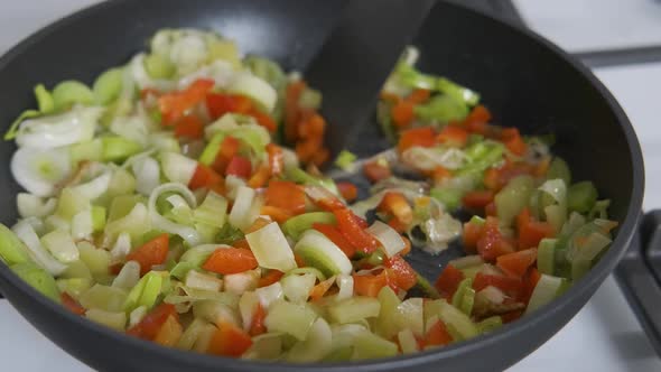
- Not the pixel distance, the real one: how far is the diced red bell pepper at (230,261) from the chopped onion at (59,129)? [centimetres]
= 10.2
- At what distance from the camera does the diced red bell pepper at (230,261) appear? [centimetres]
= 47.1
- When you look at this picture and think about how far things are from the camera, which would you say is nearer, point (287,315) or point (199,122)?
= point (287,315)
